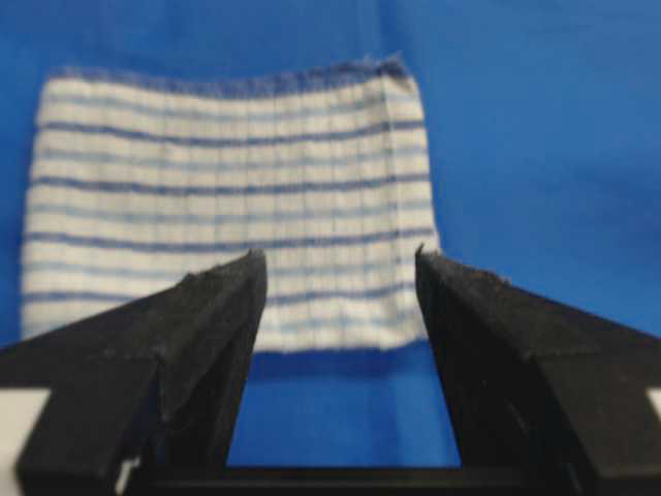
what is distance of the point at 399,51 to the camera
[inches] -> It's about 13.5 inches away.
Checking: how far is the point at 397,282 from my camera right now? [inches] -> About 11.7 inches.
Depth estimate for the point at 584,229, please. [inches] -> The depth is 12.3 inches.
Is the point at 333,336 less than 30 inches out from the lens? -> yes
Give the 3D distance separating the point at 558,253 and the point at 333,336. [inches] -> approx 4.5 inches
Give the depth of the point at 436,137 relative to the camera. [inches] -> That's 12.9 inches.
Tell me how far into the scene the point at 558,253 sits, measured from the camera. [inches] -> 12.1 inches.
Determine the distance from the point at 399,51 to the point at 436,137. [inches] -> 2.1 inches
